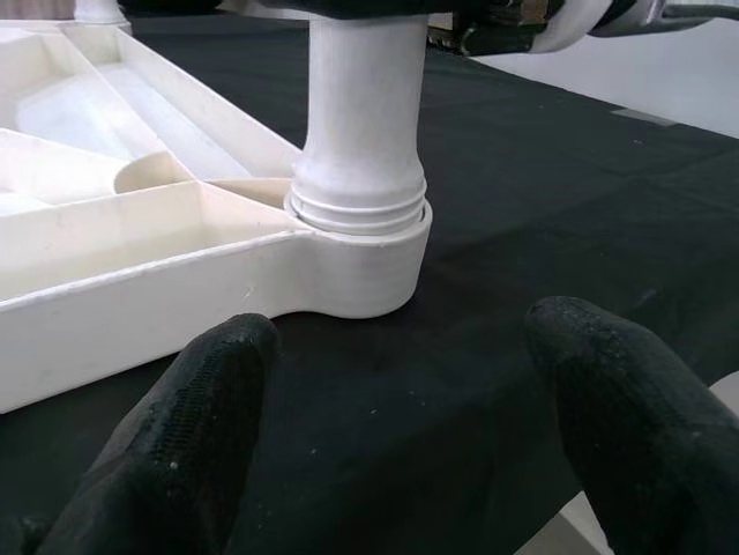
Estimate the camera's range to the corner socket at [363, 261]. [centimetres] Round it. About 16 cm from the camera.
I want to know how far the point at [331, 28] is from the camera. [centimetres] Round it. That's 13 cm.
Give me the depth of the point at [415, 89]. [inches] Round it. Its depth is about 6 in.
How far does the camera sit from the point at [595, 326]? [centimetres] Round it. Estimated at 8 cm.
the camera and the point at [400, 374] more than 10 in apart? no
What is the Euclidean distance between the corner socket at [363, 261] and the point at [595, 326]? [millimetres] Looks like 96 mm.
